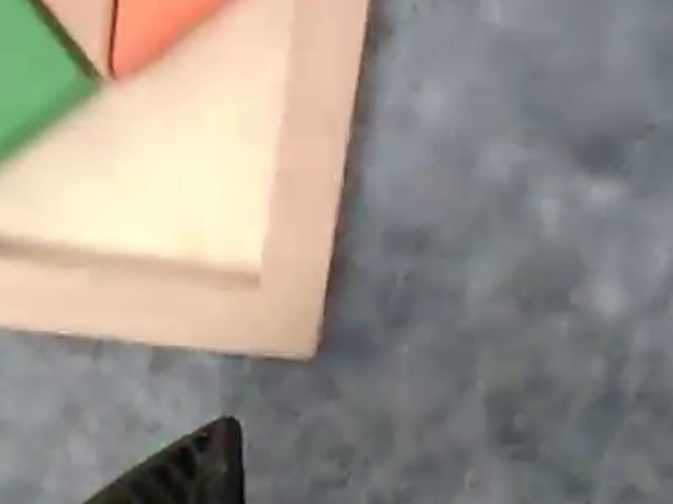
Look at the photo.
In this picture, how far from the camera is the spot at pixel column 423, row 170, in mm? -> ~137 mm.
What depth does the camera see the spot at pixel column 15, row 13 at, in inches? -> ~4.6 in.
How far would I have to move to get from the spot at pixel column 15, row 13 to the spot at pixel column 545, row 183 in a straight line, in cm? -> ~8.5 cm.
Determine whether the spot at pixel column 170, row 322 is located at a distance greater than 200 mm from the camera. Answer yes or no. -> No.
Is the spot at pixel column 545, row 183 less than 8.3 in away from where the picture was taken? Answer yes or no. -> Yes.
